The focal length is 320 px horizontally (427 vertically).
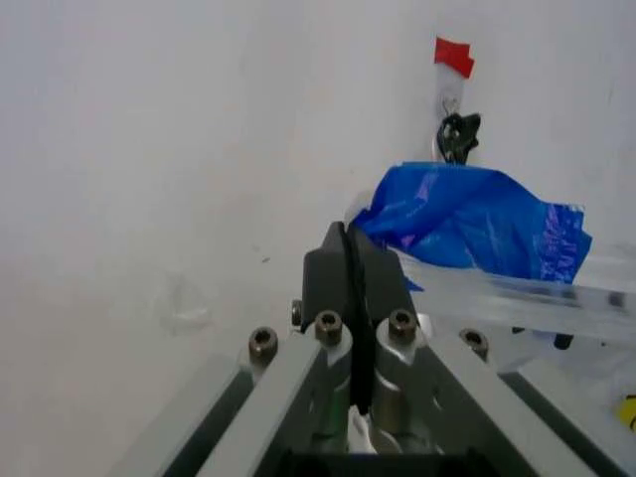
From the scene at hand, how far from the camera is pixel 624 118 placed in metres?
0.48

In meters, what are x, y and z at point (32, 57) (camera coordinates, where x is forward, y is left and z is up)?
(0.367, 0.328, 0.160)

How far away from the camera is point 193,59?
1.279 ft

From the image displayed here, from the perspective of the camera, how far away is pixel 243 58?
1.305 ft

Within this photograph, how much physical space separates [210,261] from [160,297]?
3.00 inches

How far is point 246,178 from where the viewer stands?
421mm

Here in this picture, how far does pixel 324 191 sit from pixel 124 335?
309 mm

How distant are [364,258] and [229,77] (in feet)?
1.14

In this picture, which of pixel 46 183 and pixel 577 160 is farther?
pixel 577 160

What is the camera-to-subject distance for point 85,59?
1.227ft

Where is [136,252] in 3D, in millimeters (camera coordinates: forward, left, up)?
(417, 233, -12)

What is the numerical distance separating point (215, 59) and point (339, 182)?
0.20 m

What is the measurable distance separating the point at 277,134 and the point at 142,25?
185 mm

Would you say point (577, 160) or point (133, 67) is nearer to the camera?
point (133, 67)

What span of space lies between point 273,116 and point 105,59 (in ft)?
0.67

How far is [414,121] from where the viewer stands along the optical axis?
0.44 meters

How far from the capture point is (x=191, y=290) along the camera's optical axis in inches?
17.04

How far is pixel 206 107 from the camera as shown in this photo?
40.1 centimetres

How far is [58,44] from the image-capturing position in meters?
0.37

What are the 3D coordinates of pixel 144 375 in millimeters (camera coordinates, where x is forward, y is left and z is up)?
(441, 236, -140)
